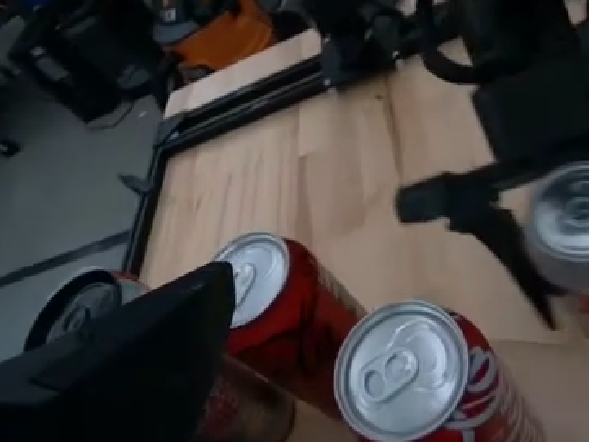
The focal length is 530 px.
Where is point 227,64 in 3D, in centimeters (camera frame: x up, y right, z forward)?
(67.8, -28.3, 232.2)

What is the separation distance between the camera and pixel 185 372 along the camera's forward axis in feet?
0.297

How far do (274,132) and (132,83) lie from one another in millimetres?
2451

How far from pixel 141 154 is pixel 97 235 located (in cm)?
46.8

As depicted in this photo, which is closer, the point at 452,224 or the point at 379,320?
the point at 379,320

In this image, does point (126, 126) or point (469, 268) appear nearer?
point (469, 268)

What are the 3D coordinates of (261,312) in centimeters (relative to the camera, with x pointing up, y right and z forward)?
(-4.2, -1.4, 24.9)

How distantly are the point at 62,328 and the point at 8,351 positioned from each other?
2.378m

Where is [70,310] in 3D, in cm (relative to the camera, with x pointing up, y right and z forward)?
(-4.2, -10.3, 26.7)

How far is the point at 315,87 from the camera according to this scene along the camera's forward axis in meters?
0.794

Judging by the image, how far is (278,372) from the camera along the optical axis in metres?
0.270

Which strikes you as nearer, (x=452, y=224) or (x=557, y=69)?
(x=557, y=69)

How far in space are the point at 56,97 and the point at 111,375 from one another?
3.363 metres

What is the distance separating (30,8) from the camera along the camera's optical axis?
10.398 ft

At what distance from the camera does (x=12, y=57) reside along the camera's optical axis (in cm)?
291.8

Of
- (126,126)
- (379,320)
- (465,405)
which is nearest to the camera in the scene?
(465,405)

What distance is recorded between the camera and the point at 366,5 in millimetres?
709

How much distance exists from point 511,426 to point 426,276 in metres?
0.324

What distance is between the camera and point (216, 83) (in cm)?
94.8

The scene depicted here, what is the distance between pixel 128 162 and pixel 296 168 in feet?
7.214

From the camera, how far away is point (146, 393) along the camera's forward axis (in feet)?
0.260

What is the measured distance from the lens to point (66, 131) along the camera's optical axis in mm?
3333

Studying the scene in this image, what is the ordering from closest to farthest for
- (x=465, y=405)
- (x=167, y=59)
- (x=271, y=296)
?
1. (x=465, y=405)
2. (x=271, y=296)
3. (x=167, y=59)
